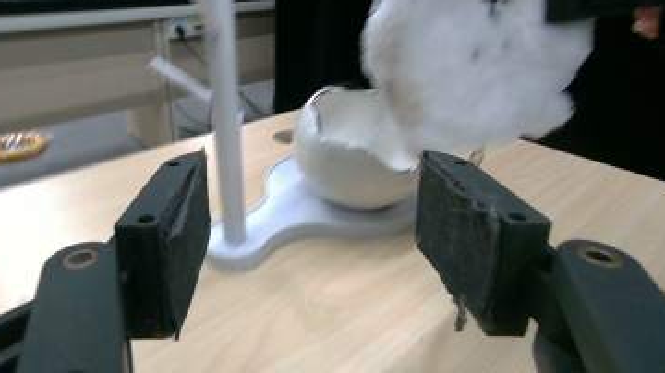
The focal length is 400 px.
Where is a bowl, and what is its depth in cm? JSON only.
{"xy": [346, 161], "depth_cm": 33.5}
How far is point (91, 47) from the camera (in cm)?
140.4
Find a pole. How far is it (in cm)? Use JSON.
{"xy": [220, 69], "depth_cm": 27.3}
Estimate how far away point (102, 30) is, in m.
1.407
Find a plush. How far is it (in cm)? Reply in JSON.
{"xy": [475, 41], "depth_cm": 20.2}
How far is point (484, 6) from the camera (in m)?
0.199
